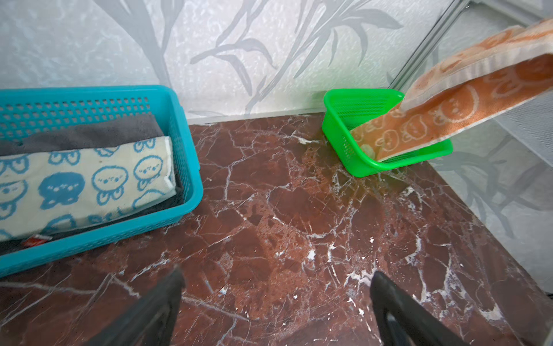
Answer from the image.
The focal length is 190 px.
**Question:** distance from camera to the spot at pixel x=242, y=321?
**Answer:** 30.3cm

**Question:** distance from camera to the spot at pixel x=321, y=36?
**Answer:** 50.1cm

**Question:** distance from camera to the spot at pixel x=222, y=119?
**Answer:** 52.7cm

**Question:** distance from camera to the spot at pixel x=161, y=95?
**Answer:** 38.0cm

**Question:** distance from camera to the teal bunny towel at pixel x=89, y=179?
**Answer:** 31.2cm

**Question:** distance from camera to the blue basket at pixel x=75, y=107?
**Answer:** 33.4cm

